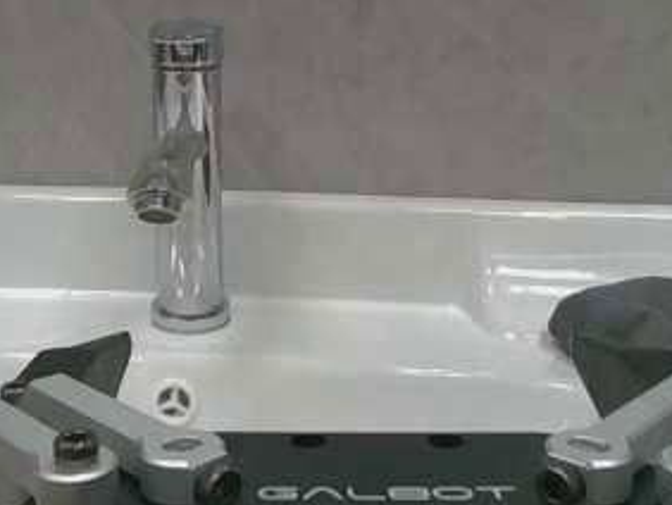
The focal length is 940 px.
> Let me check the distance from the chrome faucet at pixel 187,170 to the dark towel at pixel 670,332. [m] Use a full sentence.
The estimated distance from the dark towel at pixel 670,332 to the chrome faucet at pixel 187,170 is 0.257 m.
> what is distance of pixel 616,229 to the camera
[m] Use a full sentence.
Pixel 616,229 lies at roughly 0.597 m from the camera.
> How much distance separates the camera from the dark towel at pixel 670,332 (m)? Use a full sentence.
From where the picture was taken, the dark towel at pixel 670,332 is about 0.477 m away.
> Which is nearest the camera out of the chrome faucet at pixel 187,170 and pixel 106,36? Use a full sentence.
The nearer to the camera, of the chrome faucet at pixel 187,170 and pixel 106,36, is the chrome faucet at pixel 187,170.
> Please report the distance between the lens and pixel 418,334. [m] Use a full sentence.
The camera is separated from pixel 418,334 by 0.578 m.
